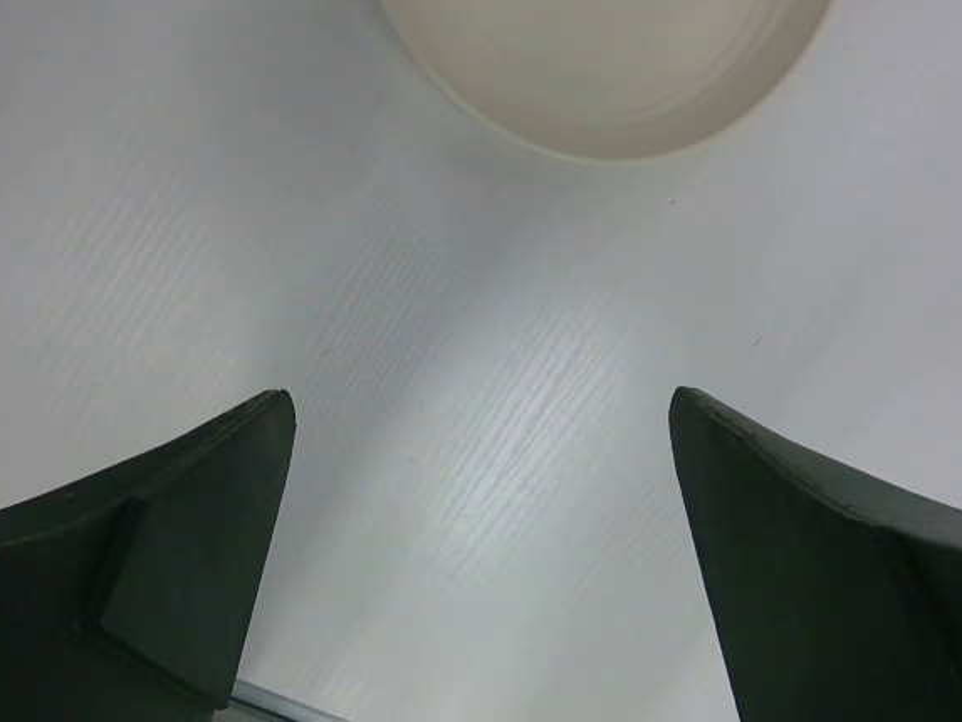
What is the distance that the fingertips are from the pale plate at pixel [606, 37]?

19.1 cm

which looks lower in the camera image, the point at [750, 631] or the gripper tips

the point at [750, 631]

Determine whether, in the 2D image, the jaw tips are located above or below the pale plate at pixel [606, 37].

below

